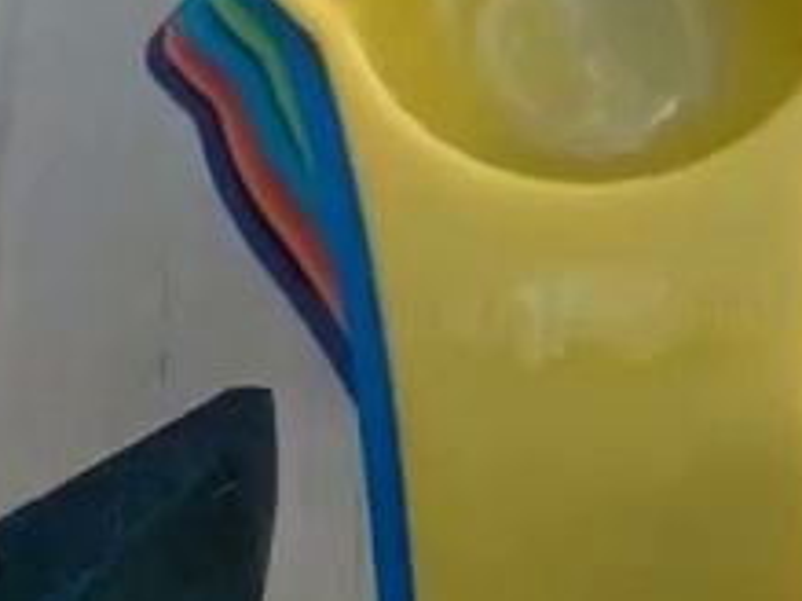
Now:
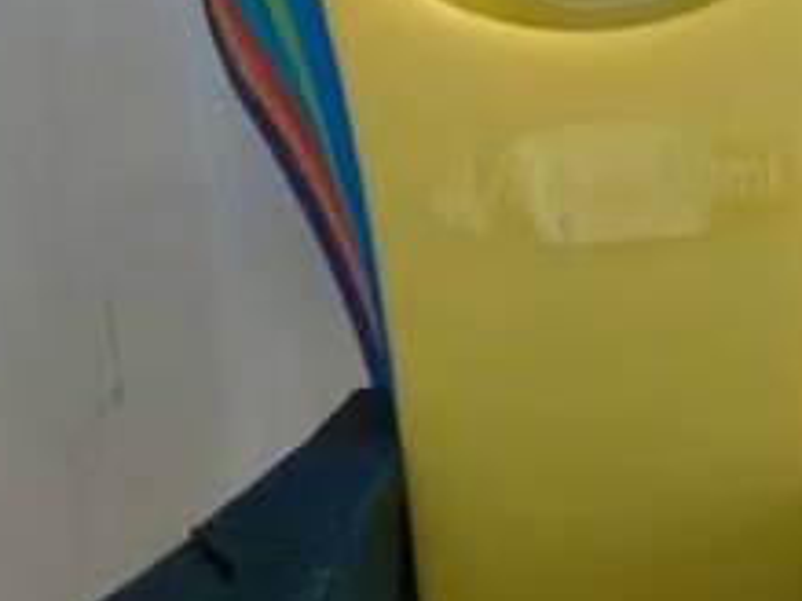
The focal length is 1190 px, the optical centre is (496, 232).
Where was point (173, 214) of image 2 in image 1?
hidden
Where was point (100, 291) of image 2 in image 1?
[160, 264]
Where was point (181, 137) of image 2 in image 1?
hidden
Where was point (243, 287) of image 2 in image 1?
hidden
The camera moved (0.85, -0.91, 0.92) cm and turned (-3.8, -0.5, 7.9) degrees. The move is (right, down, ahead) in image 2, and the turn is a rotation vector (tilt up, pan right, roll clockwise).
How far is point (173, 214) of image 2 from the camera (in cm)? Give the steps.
Match in image 1: hidden, so can't triangulate
Depth ≈ 17.9 cm
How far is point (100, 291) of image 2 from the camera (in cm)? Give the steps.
Match in image 1: (160, 264)
Lens distortion: small
Without the rotation = (160, 264) rotated by (3.8, 0.5, -7.9) degrees = (174, 230)
Parallax in x = 174 - 100 = 74 px
Pixels from centre = 174 - 496 = -322 px
Depth = (focal length * move right - pixels from centre * move ahead) / parallax = (1190 * 0.85 - (-322) * 0.92) / 74 = (1011.5 - (-296.24)) / 74 = 1307.74 / 74 = 17.7 cm
